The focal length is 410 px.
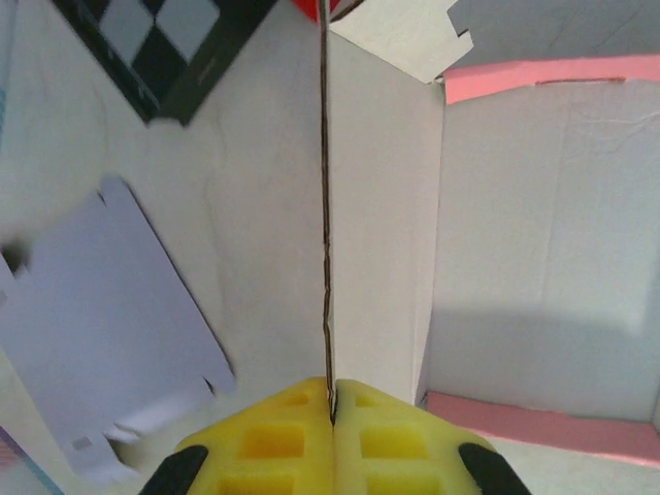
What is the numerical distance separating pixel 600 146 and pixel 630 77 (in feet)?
0.112

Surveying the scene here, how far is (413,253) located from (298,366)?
0.590 ft

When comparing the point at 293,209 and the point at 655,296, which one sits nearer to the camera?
the point at 655,296

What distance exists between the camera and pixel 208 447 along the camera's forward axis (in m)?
0.064

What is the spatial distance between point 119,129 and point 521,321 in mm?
366

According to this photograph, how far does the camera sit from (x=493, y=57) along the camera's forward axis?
23.6 centimetres

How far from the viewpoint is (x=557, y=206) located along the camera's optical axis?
0.739 feet

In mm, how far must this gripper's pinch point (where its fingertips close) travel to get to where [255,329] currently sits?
271

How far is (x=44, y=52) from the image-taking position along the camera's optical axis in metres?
0.386

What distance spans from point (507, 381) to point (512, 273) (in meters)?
0.071

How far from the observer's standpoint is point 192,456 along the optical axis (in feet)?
0.201

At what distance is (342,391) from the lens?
0.273 ft

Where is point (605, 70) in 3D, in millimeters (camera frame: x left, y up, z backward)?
(-139, 89, -199)

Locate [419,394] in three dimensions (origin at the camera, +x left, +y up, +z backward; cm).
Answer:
(-5.9, -9.1, -25.4)

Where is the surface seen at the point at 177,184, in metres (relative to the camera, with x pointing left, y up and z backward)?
(0.129, 0.057, -0.354)

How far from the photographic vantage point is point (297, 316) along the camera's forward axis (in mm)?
333

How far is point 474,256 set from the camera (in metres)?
0.247

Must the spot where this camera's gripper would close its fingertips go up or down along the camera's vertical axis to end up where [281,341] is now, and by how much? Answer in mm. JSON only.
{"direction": "down", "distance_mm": 44}

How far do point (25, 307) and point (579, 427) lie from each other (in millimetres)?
558

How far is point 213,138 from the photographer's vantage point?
1.077 ft

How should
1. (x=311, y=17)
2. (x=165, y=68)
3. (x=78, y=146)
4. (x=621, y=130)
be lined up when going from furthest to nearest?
(x=78, y=146) → (x=165, y=68) → (x=311, y=17) → (x=621, y=130)

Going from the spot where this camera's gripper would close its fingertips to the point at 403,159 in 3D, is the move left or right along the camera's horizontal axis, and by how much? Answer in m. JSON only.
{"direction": "right", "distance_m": 0.034}

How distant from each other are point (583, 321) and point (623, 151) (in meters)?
0.096

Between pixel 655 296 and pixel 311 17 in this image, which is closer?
pixel 655 296

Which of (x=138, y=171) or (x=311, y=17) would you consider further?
(x=138, y=171)

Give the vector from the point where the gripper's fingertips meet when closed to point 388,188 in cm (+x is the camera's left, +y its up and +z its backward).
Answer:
(-2.5, 6.0, -7.5)

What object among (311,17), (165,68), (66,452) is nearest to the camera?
(311,17)
